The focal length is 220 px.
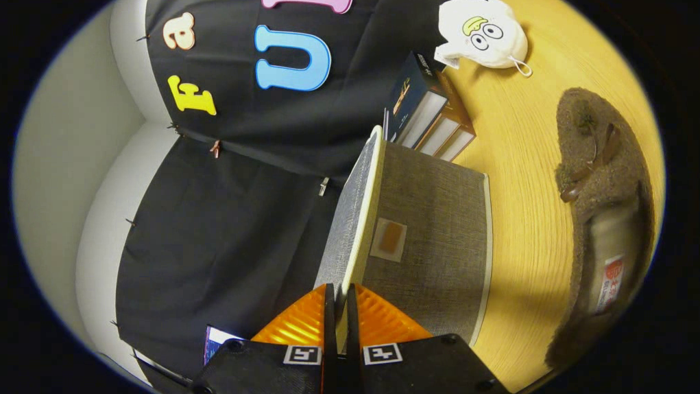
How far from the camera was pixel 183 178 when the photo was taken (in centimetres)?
101.6

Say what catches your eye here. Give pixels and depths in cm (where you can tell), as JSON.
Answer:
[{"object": "white plush toy", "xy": [482, 31]}, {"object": "desk", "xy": [528, 143], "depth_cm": 20.1}, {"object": "lid", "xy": [358, 211]}, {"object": "storage box", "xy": [439, 239], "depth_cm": 20.5}]

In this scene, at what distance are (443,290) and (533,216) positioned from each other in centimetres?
13.0

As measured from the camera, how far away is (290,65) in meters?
0.643

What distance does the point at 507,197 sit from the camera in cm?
22.9

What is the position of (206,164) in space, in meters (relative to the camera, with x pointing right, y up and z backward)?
(-0.811, 0.208, -1.073)

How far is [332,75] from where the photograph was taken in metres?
0.663

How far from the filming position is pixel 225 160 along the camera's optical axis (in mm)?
1101

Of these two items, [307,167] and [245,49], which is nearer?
[245,49]

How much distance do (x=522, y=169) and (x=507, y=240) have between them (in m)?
0.098

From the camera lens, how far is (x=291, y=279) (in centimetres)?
96.6

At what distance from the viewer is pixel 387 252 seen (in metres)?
0.184

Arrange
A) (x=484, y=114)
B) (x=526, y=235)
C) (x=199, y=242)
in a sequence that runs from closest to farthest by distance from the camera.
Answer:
(x=526, y=235), (x=484, y=114), (x=199, y=242)

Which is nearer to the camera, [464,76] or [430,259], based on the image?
[430,259]

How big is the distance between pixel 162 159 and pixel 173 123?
276mm

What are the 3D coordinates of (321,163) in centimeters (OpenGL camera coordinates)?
(-13.8, 19.1, -108.8)

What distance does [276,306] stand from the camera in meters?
0.907

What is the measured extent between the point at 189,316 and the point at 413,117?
1.342m
